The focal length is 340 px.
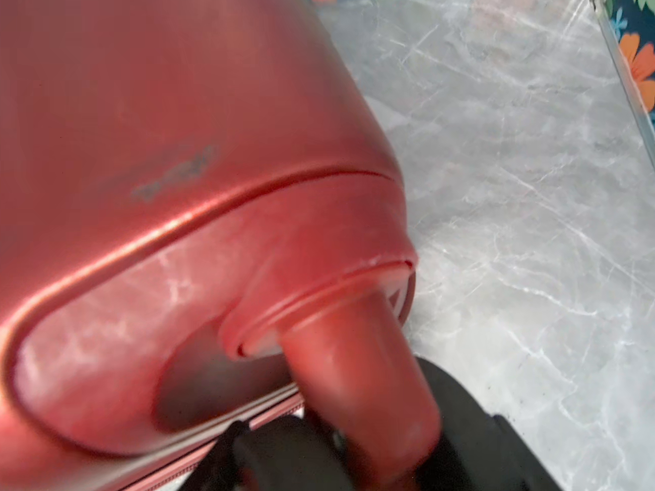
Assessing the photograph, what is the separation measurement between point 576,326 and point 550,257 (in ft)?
0.195

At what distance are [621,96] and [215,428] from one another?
447mm

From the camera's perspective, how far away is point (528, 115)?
0.332 meters

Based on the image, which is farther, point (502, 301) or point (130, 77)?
point (502, 301)

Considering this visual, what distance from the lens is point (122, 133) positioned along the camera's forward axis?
0.068 meters

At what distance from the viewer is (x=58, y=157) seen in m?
0.068

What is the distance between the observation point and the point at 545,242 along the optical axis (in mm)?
294

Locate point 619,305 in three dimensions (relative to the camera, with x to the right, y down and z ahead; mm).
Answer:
(253, 49, 270)

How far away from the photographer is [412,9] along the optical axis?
0.391 m

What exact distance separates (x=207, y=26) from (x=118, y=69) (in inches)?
0.77

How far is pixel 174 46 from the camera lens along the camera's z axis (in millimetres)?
73

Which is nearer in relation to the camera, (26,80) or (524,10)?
(26,80)

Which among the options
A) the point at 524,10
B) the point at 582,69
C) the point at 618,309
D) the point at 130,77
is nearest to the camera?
the point at 130,77

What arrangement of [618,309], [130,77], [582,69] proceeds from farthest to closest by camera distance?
[582,69]
[618,309]
[130,77]

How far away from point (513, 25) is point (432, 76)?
0.371 feet

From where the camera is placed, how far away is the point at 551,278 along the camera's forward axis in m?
0.285

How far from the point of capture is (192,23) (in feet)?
0.247

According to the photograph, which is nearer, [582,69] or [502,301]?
[502,301]

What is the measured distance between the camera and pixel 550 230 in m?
0.296

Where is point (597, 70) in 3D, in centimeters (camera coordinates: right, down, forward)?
(28.9, -17.6, 33.4)

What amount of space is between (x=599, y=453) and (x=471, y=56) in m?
0.371

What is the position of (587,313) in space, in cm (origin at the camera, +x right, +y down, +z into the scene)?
(22.5, 5.5, 27.2)

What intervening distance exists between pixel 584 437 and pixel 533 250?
14.5cm
